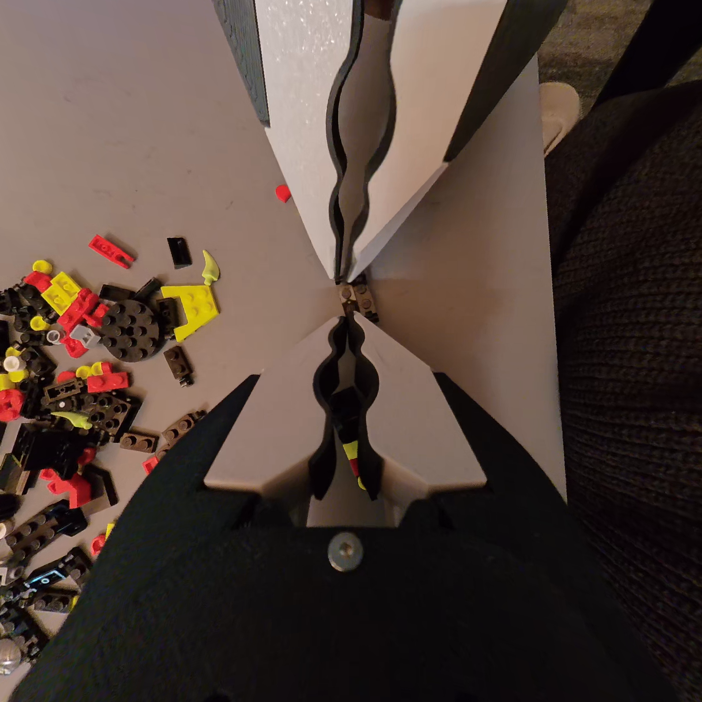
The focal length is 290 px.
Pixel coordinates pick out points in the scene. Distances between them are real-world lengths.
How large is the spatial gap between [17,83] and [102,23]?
0.061 m

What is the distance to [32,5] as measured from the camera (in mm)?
177

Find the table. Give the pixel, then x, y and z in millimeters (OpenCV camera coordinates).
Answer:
(114, 114), at (-137, -137, 170)

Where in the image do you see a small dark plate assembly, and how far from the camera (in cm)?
(359, 300), 15.7 cm

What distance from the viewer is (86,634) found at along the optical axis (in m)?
0.044

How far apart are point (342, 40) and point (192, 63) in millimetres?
161

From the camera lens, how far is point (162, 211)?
0.164 meters

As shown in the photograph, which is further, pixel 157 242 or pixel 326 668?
pixel 157 242

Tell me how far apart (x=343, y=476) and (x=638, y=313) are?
14.7cm

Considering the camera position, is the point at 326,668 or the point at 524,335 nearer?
the point at 326,668

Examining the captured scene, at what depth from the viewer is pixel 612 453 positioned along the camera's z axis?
11.9cm

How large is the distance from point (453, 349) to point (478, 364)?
1.5 cm

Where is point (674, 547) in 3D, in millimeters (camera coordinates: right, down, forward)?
(109, 66, 99)

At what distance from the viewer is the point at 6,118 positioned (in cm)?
16.9

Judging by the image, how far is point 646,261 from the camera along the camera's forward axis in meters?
0.124

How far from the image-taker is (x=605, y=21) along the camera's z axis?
3.258ft

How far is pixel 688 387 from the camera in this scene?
0.336ft

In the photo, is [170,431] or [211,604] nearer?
[211,604]

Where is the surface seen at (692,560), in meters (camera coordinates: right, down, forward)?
(0.108, 0.066, 0.093)
